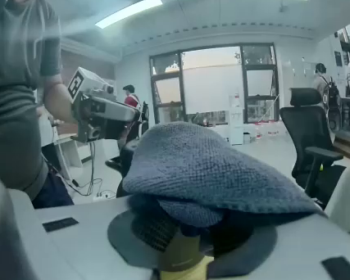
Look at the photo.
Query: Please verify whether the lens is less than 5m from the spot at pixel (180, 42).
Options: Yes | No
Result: Yes
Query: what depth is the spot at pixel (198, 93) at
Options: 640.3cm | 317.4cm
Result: 317.4cm
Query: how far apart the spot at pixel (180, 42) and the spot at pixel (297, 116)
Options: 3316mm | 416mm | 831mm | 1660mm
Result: 3316mm
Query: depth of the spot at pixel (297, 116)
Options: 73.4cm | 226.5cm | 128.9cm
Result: 73.4cm
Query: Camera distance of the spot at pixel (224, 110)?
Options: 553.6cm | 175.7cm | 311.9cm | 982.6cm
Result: 311.9cm
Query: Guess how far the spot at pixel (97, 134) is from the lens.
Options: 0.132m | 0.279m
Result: 0.279m
